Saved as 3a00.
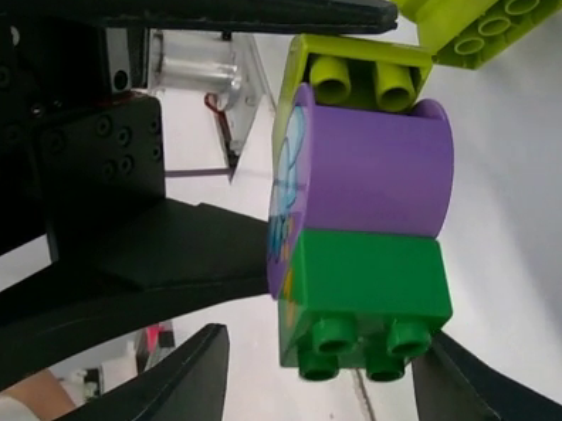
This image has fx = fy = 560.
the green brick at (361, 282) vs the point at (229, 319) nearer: green brick at (361, 282)
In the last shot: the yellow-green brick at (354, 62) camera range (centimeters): 13.4
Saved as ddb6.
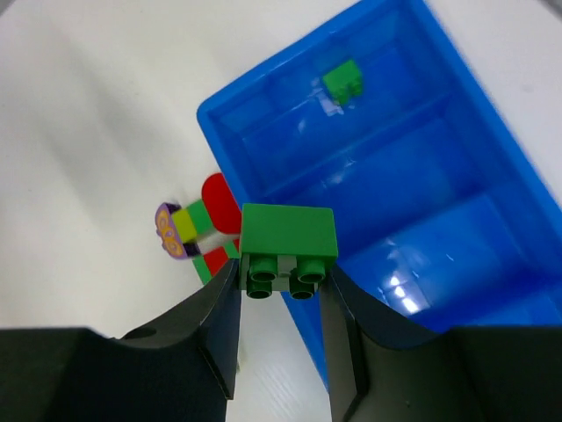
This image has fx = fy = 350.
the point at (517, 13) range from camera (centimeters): 31.4
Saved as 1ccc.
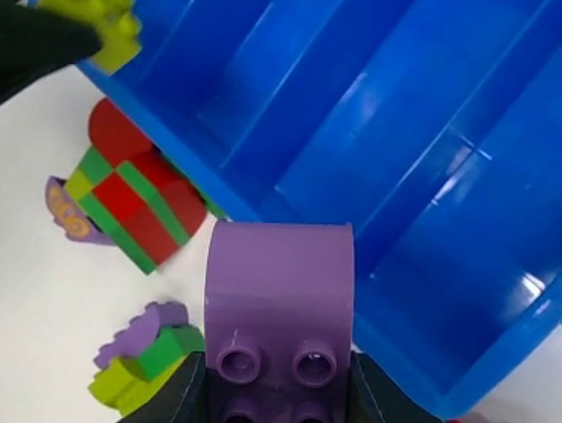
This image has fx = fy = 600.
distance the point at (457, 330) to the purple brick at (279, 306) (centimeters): 21.2
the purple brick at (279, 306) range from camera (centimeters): 12.4
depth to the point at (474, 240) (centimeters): 31.4
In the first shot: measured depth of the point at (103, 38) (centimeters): 17.7
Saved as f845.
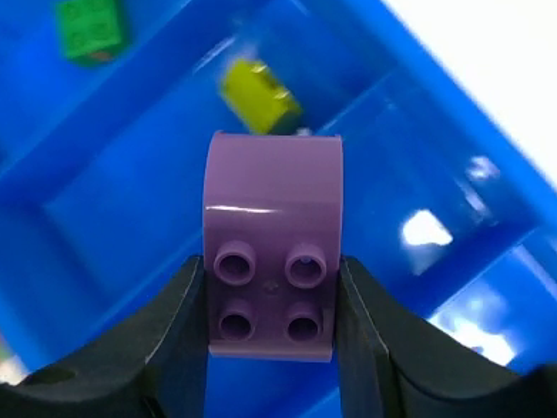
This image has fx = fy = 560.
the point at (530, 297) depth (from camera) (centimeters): 26.6
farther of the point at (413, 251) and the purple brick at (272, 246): point at (413, 251)
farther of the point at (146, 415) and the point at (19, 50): point at (19, 50)
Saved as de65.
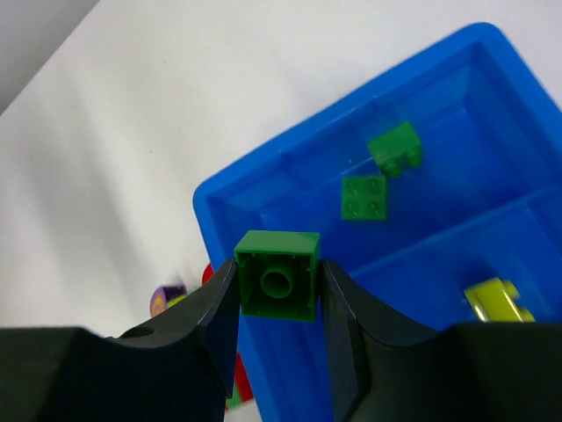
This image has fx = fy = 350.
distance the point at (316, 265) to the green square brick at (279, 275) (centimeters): 1.8
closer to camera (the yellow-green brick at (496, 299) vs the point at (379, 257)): yellow-green brick at (496, 299)
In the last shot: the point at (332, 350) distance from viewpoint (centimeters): 10.2
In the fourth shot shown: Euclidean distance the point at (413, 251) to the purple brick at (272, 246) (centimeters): 16.0
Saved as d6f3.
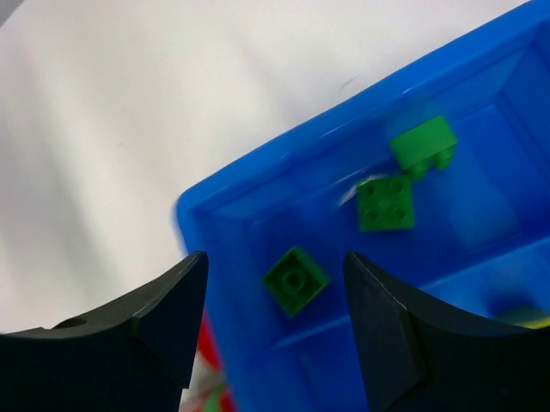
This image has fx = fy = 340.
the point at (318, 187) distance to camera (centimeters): 23.0
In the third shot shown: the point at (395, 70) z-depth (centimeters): 34.8
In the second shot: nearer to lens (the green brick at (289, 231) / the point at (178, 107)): green brick at (289, 231)
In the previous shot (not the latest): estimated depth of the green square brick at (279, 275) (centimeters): 14.3
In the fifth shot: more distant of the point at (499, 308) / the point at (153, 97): point at (153, 97)
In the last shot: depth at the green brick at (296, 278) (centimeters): 21.3
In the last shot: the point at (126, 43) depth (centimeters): 32.0
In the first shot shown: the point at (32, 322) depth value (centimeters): 14.8
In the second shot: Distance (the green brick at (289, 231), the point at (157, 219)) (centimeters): 26.9
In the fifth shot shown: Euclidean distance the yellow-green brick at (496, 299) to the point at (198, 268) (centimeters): 23.3
